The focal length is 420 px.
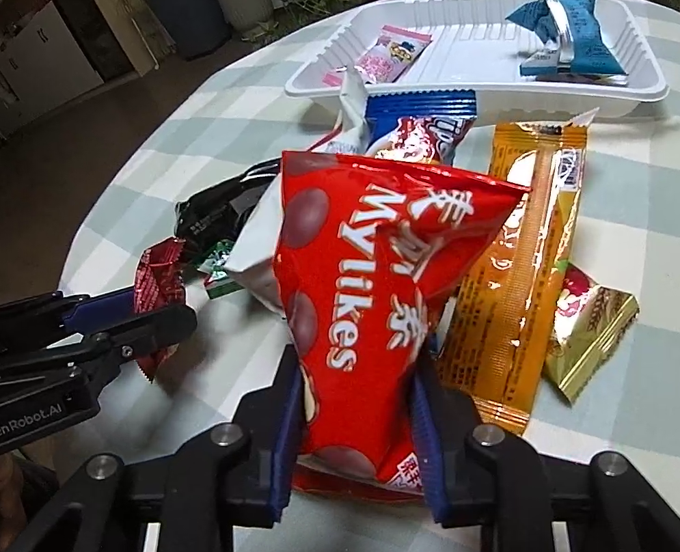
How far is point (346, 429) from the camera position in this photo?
97mm

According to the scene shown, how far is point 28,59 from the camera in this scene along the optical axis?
102.84 inches

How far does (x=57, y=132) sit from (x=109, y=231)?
10.991 feet

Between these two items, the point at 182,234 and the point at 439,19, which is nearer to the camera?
the point at 182,234

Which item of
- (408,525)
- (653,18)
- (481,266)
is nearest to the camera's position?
(408,525)

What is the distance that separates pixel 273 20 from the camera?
2.00 m

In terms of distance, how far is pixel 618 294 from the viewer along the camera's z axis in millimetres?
135

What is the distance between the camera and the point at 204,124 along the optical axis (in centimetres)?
38.0

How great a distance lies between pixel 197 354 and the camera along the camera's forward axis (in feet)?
0.69

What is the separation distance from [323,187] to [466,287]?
7.4 cm

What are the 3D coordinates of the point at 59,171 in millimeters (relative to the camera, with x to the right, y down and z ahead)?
(-1682, -590, 2038)

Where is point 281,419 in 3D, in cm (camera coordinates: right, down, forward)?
(-1.3, 3.1, 8.7)

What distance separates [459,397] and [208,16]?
253.3cm

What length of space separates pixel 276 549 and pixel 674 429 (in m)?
0.15

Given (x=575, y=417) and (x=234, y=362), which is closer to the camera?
(x=575, y=417)

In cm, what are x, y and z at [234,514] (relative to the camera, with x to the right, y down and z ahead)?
(-2.0, 4.4, 6.7)

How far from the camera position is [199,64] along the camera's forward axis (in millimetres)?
2121

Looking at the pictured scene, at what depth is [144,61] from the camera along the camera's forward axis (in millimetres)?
2465

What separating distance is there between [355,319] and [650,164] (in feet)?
0.64

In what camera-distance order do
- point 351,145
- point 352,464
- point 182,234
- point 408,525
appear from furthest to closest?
point 182,234 > point 351,145 > point 408,525 > point 352,464

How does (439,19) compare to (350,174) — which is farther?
(439,19)

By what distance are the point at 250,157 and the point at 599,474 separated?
0.982 feet

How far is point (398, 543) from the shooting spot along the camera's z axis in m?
0.12
